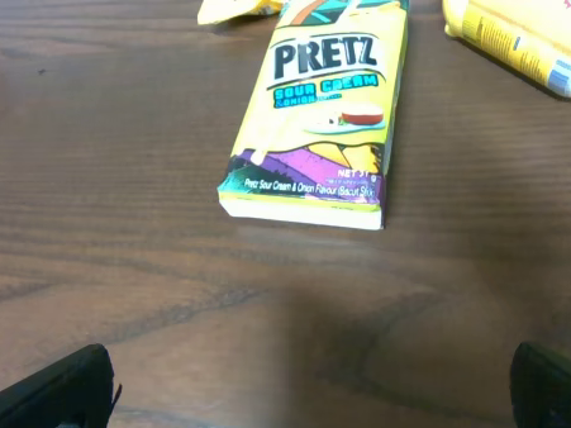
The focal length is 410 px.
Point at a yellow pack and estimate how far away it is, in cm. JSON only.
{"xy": [310, 156], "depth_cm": 19.0}
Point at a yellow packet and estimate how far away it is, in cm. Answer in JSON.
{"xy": [566, 39], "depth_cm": 19.4}
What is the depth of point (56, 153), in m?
0.253
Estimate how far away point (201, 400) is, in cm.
17.3
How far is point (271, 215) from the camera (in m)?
0.199
